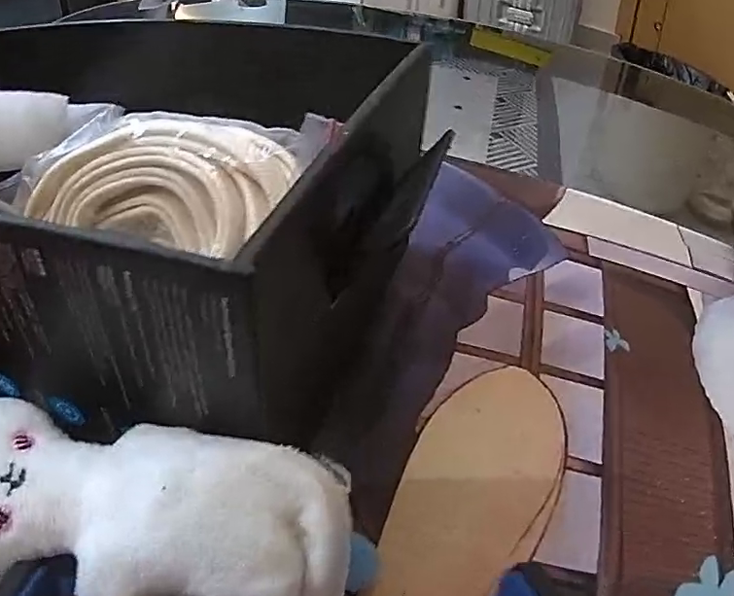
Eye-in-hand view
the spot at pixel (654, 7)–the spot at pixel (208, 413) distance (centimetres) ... 239
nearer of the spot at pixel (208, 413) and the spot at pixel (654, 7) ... spot at pixel (208, 413)
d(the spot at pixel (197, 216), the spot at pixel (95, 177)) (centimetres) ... 3
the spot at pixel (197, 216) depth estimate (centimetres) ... 13
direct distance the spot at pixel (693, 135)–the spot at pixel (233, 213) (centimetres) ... 37
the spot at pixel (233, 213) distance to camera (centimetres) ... 13
